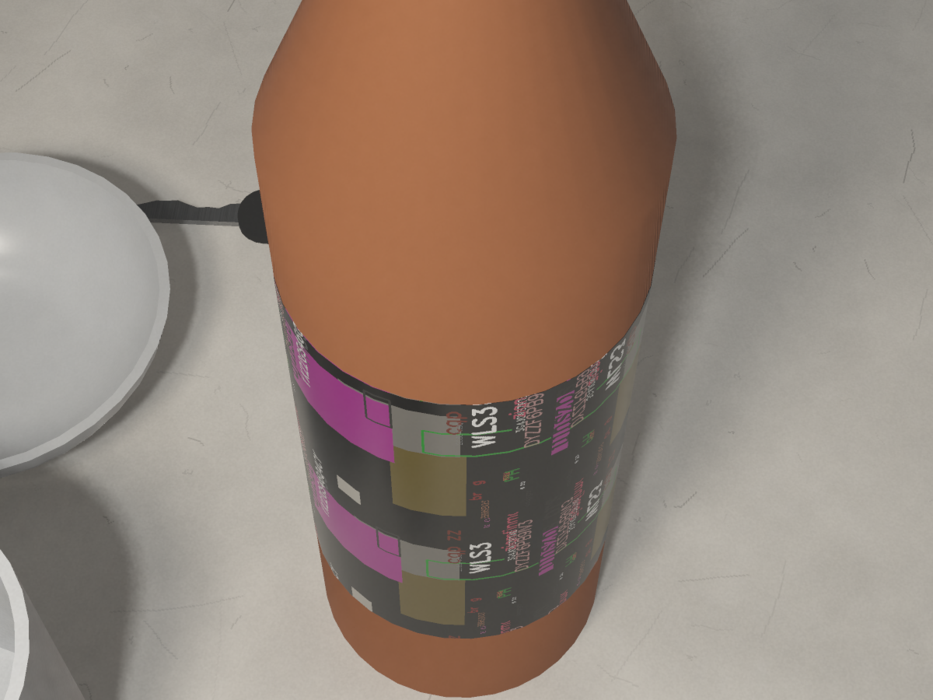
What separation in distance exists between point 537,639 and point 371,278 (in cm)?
16.2

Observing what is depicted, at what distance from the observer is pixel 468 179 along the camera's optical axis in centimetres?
24.9

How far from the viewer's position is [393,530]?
0.341 metres

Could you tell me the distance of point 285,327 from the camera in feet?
1.019

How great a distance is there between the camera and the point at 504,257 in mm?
257

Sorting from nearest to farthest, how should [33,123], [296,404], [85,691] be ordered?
[296,404]
[85,691]
[33,123]

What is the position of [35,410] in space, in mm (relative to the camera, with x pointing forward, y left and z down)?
(459, 126, 18)

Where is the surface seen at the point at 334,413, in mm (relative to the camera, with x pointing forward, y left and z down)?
(312, 26, 13)

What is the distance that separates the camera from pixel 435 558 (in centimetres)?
34.6

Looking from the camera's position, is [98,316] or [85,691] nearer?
[85,691]

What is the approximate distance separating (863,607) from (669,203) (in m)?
0.147

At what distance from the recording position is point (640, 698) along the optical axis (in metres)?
0.416

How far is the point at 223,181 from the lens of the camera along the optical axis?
0.512m

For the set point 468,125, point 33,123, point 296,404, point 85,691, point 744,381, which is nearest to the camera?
point 468,125

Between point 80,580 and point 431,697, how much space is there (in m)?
0.103

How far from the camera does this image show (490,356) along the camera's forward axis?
0.278m

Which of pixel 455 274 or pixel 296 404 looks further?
pixel 296 404

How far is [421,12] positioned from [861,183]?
0.309 metres

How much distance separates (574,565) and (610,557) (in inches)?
2.62

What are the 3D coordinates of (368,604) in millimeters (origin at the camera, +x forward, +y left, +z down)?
(384, 24, 62)

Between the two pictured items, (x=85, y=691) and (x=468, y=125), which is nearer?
(x=468, y=125)

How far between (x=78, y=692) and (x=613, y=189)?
8.21 inches

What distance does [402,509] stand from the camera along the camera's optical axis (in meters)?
0.330
